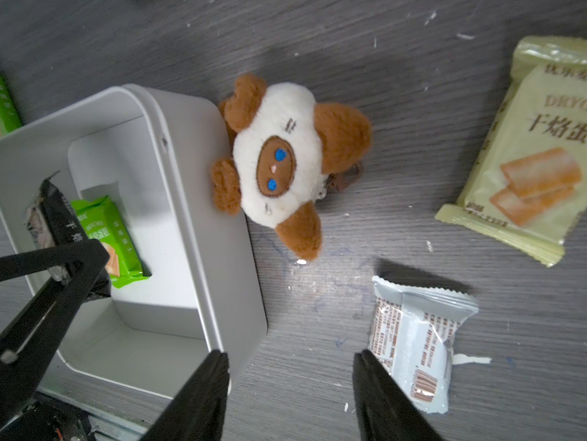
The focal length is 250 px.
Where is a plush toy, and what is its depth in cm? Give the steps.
Location: (299, 140)
Opposite edges: (250, 218), (310, 92)
Size in pixels = sqrt((310 - 250)^2 + (218 - 92)^2) = 140 px
Physical size: about 6.9 cm
Distance from the camera = focal length * physical size / size in pixels = 250 * 6.9 / 140 = 12.3 cm
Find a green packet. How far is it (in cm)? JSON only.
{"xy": [586, 90], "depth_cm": 9.8}
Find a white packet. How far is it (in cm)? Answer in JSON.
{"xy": [419, 318], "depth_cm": 14.3}
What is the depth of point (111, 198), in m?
0.224
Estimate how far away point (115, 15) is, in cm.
18.7
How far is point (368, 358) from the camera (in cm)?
8.1
